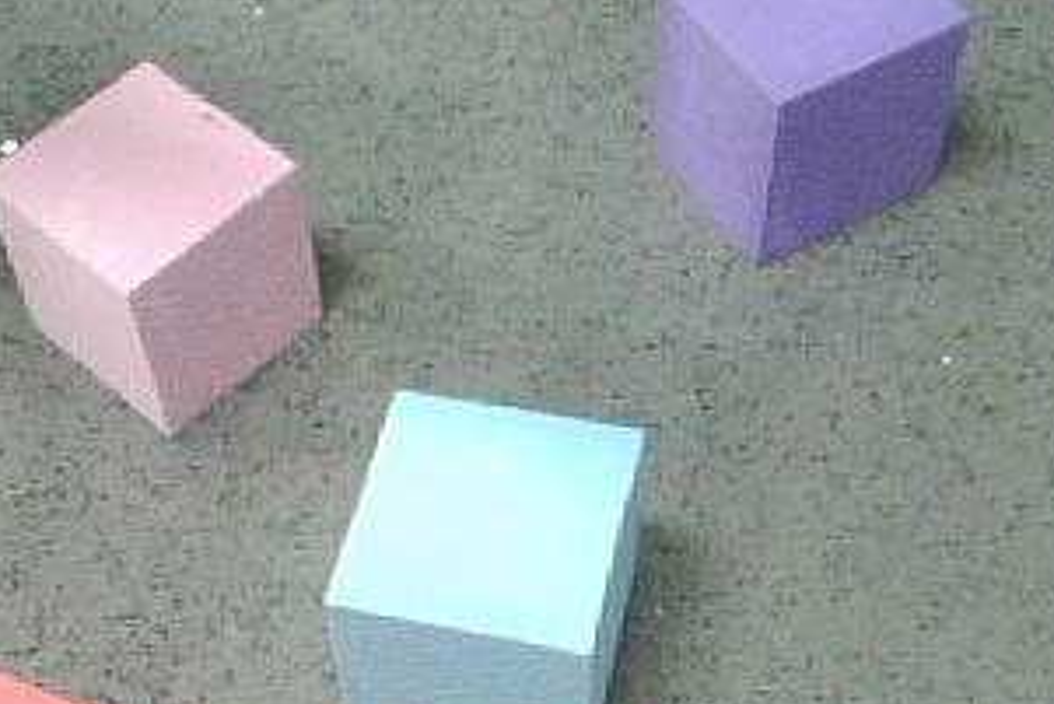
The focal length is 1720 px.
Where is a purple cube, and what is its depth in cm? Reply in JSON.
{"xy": [810, 47], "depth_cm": 45.1}
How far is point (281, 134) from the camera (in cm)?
53.9
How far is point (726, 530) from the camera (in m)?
0.444
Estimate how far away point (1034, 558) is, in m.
0.431
